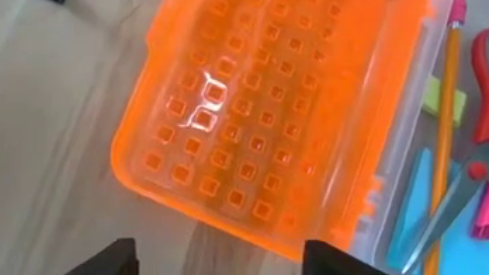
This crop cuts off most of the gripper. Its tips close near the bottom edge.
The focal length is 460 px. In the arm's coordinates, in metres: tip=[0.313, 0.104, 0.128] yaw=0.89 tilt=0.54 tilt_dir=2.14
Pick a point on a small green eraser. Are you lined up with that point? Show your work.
Small green eraser: at (458, 107)
Going straight down, the gripper lands at: (156, 261)
Error right in the image ≈ 0.191 m
Error up in the image ≈ 0.097 m
Image right, in the arm's axes = (cos(yaw), sin(yaw)) = (cos(0.89), sin(0.89)) = (0.629, 0.777)
Image up, in the arm's axes = (-sin(yaw), cos(yaw)) = (-0.777, 0.629)
Move = error right · image right + error up · image up = 0.191 · (0.629, 0.777) + 0.097 · (-0.777, 0.629) = (0.045, 0.209) m
Goal = tip + move = (0.313, 0.104) + (0.045, 0.209) = (0.358, 0.313) m
Distance to move = √(0.045² + 0.209²) = 0.214 m
Lined up (within 0.02 m)? 0.214 ≥ 0.02, so no
